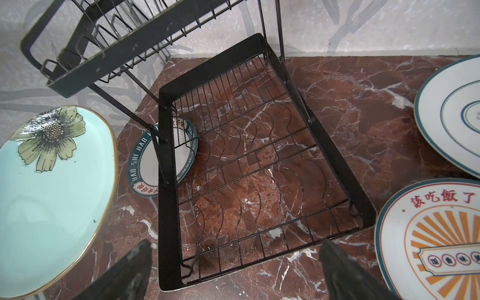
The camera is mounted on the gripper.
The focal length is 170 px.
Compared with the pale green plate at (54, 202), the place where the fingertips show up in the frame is lower.
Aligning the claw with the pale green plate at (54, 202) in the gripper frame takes 227 mm to the left and 61 mm down.
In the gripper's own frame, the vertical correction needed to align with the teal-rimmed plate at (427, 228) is 87 mm down.
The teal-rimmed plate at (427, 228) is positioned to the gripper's right.
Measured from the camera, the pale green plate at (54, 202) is 211 mm away.
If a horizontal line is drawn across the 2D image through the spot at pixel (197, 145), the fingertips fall below it.
